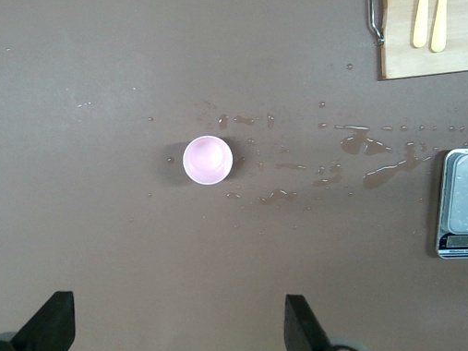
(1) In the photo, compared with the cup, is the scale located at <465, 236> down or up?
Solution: down
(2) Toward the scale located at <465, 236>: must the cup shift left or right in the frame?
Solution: right
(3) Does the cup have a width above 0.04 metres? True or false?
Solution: true
